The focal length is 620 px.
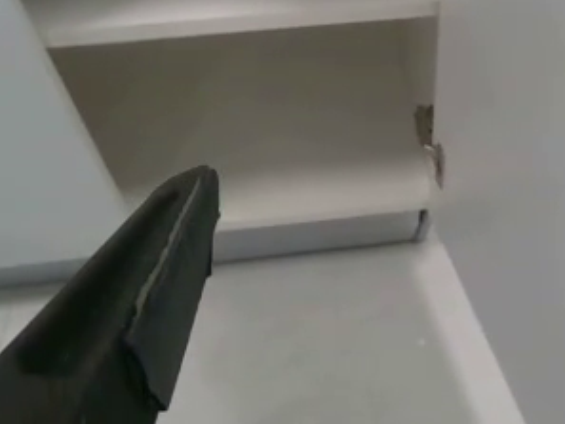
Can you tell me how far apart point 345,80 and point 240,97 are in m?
0.154

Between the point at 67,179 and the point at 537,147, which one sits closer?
the point at 537,147

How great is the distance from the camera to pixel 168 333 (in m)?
0.102

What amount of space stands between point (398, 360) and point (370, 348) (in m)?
0.039

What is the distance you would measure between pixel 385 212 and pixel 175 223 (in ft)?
2.272

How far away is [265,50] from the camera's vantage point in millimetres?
982

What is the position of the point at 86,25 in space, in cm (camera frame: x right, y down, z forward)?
(-17.7, -17.3, 62.1)

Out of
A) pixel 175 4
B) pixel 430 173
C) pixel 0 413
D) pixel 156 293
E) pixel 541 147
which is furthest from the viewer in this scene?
pixel 430 173

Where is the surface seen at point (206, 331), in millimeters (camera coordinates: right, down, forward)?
(-95, 154, 845)

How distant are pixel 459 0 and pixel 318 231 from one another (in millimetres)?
392

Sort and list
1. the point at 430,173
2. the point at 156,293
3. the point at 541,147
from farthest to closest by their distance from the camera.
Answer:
the point at 430,173 → the point at 541,147 → the point at 156,293

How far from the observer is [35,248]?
2.872 feet

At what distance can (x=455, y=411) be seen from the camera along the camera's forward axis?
713mm

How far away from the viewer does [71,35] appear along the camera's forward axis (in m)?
0.621

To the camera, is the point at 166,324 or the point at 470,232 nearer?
the point at 166,324

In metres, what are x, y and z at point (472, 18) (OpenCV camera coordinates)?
(0.164, -0.170, 0.522)

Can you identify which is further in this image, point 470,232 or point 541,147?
point 470,232

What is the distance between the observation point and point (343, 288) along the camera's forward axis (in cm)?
84.4

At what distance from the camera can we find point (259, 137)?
885mm

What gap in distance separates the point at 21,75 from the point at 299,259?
403 millimetres

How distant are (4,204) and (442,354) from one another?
550 mm

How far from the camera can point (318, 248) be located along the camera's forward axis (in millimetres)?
884

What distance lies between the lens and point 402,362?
76.7cm
